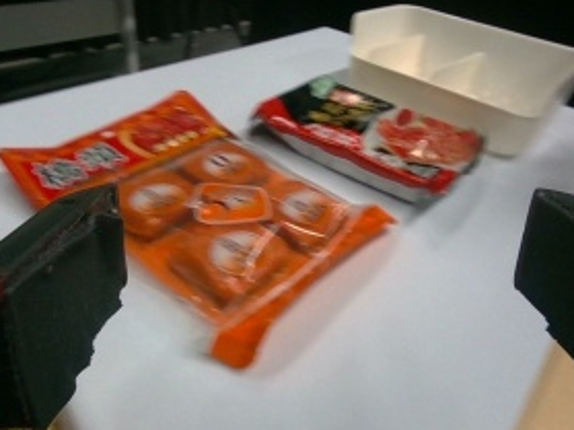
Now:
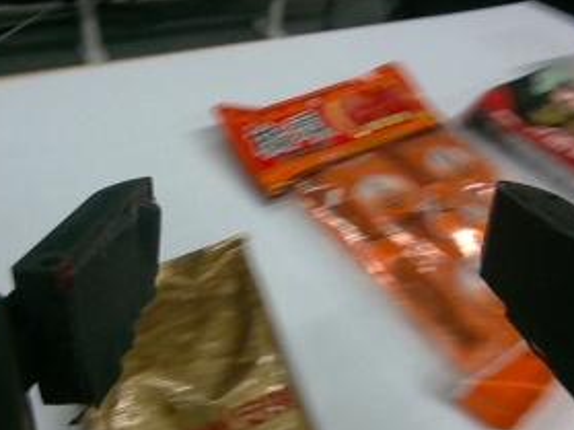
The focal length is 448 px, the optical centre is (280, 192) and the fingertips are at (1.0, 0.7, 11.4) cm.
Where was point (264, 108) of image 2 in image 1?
[55, 146]
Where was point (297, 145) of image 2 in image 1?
[87, 173]
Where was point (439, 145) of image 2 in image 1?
[220, 152]
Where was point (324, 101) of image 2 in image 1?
[116, 132]
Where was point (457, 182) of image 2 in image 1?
[229, 178]
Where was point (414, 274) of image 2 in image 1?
[182, 260]
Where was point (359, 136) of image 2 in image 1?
[149, 156]
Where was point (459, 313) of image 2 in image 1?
[214, 281]
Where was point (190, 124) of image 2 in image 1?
out of view
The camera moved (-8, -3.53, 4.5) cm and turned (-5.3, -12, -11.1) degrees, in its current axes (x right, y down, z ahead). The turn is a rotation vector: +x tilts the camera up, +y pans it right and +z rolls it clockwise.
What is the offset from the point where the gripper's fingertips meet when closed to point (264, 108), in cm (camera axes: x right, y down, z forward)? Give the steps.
In image 1: (55, 146)
Lens distortion: small
Corrected for the turn = (55, 146) rotated by (5.3, 12, 11.1) degrees = (175, 77)
Shift in x = 175 − 264 = -89 px
Pixels from centre = 175 − 280 = -105 px
Depth = (focal length × move right − pixels from centre × move ahead) ÷ shift = (448 × (-8) − (-105) × 4.5) ÷ (-89) = (-3584 − (-472.5)) ÷ (-89) = -3111.5 ÷ (-89) = 35.0 cm
Right of the camera = (x − centre x) × depth ÷ focal length = (264 − 280) × 35.0 ÷ 448 = -1.2 cm
Down from the camera = (y − centre y) × depth ÷ focal length = (108 − 192) × 35.0 ÷ 448 = -6.6 cm
From the fingertips = (right, down, depth) − fingertips = (-1.2, -6.6, 35.0) − (1.0, 0.7, 11.4) = (-2.2, -7.3, 23.6) cm
Is that point where the fingertips would close? no
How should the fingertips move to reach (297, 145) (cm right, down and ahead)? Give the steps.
In image 1: (87, 173)
Lens distortion: small
Corrected for the turn = (87, 173) rotated by (5.3, 12, 11.1) degrees = (199, 108)
Shift in x = 199 − 297 = -98 px
Pixels from centre = 199 − 280 = -81 px
Depth = (focal length × move right − pixels from centre × move ahead) ÷ shift = (448 × (-8) − (-81) × 4.5) ÷ (-98) = (-3584 − (-364.5)) ÷ (-98) = -3219.5 ÷ (-98) = 32.9 cm
Right of the camera = (x − centre x) × depth ÷ focal length = (297 − 280) × 32.9 ÷ 448 = 1.2 cm
Down from the camera = (y − centre y) × depth ÷ focal length = (145 − 192) × 32.9 ÷ 448 = -3.5 cm
From the fingertips = (right, down, depth) − fingertips = (1.2, -3.5, 32.9) − (1.0, 0.7, 11.4) = (0.2, -4.2, 21.5) cm
Is that point where the fingertips would close? no
